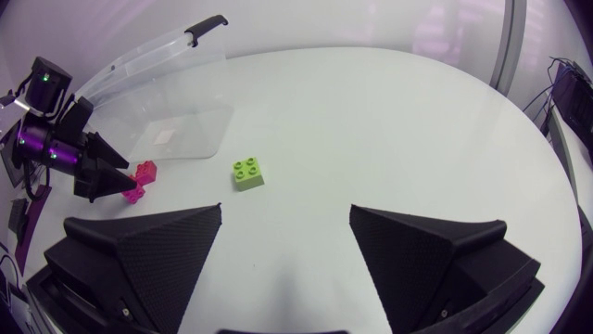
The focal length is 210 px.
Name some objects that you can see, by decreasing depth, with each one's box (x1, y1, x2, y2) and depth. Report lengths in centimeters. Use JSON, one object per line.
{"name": "green toy brick", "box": [233, 158, 264, 191], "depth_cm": 24.6}
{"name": "clear plastic box", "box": [76, 26, 233, 162], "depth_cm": 22.2}

